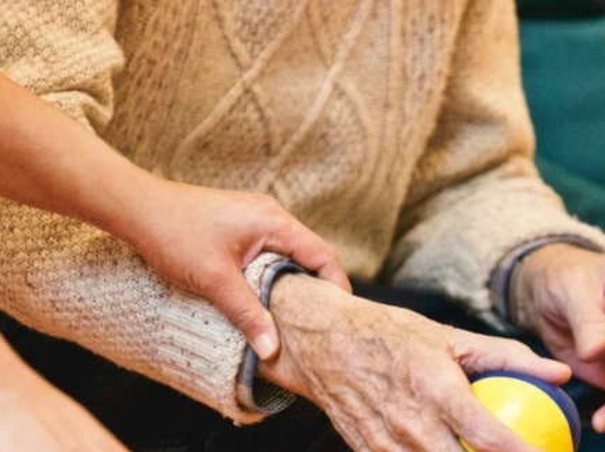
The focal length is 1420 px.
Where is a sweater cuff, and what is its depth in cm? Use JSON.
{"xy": [247, 378], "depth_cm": 80.8}
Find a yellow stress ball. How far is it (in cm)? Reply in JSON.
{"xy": [528, 418], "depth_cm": 75.6}
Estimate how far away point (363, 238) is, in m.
1.077
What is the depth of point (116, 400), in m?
0.914
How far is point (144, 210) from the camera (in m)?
0.800
